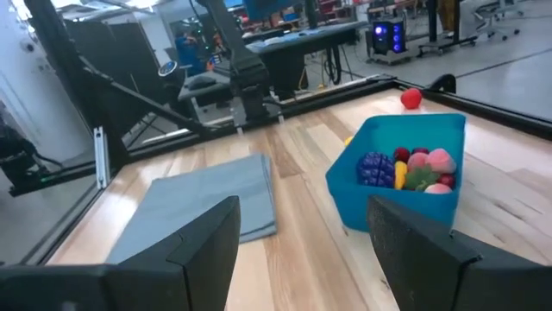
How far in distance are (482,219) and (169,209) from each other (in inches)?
16.47

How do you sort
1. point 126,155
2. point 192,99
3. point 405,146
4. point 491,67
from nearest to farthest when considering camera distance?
point 405,146 < point 126,155 < point 192,99 < point 491,67

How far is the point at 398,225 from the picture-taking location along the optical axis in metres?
0.081

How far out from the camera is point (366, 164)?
352mm

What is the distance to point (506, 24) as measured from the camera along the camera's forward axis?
14.937ft

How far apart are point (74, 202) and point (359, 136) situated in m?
0.571

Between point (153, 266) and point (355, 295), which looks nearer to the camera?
point (153, 266)

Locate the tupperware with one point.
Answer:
(397,187)

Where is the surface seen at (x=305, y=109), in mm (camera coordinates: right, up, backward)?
(76, 123, -726)

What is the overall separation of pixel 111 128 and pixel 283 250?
55.8 cm

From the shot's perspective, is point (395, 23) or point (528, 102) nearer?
point (528, 102)

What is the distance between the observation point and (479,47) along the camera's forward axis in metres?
3.950

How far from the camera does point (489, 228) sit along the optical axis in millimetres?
274

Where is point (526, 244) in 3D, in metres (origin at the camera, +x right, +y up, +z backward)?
(0.226, -0.080, -0.250)

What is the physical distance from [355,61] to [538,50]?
2.353 m

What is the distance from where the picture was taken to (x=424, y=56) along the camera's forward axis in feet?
13.776

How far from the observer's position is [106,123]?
65.4cm

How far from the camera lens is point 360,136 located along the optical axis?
1.281 ft
